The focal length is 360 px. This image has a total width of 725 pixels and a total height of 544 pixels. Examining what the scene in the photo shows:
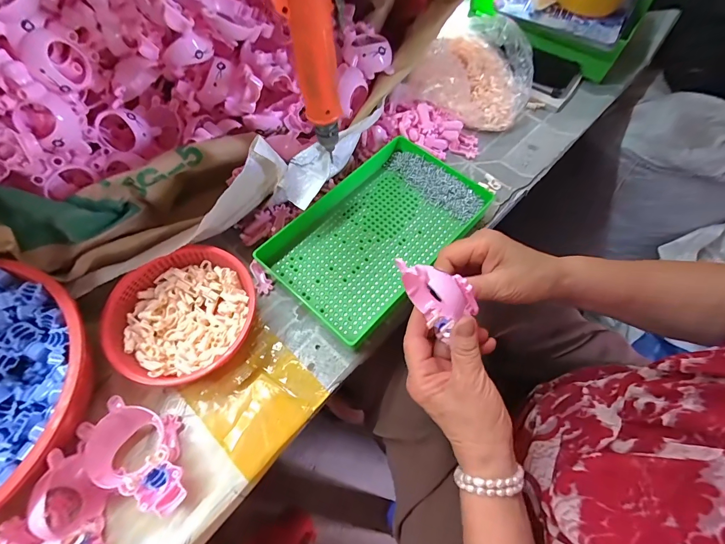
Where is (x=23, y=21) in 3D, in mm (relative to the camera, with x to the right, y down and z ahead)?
(-321, -238, 343)

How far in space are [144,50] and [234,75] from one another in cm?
9.4

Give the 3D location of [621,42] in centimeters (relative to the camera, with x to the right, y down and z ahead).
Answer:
(35.8, -31.7, 50.0)

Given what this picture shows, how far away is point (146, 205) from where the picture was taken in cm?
40.6

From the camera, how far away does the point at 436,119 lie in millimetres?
483

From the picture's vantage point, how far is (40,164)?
36.9 centimetres

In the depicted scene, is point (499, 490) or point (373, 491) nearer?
point (499, 490)

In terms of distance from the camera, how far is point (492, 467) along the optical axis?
0.270m

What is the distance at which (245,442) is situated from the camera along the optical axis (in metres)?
0.330

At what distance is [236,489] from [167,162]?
326 millimetres

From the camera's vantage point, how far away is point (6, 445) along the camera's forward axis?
26.6 cm

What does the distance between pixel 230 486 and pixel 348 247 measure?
25.8 centimetres

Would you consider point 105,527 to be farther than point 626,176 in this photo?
No

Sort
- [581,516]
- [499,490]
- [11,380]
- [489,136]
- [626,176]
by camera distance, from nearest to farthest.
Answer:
[581,516]
[499,490]
[11,380]
[489,136]
[626,176]

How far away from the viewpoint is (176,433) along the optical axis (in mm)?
331

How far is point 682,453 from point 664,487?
0.033 m

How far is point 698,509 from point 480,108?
46.5 centimetres

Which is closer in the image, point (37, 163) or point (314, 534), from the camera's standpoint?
point (37, 163)

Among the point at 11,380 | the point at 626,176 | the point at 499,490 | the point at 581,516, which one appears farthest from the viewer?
the point at 626,176

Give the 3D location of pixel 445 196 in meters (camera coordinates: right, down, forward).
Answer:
(0.101, -0.091, 0.438)

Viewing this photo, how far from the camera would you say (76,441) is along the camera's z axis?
300mm

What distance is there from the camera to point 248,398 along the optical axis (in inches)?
13.73

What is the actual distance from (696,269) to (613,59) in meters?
0.337
